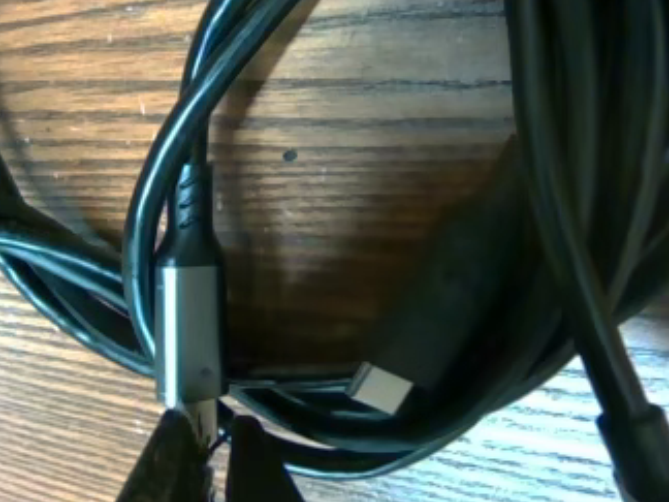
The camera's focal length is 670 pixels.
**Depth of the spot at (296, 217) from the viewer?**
0.113 meters

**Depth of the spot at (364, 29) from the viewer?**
0.097 meters

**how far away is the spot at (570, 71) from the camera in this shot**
0.078 meters

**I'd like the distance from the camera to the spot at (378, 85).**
0.100 meters

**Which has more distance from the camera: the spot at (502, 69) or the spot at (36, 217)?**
the spot at (36, 217)

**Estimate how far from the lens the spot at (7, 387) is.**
0.160 meters

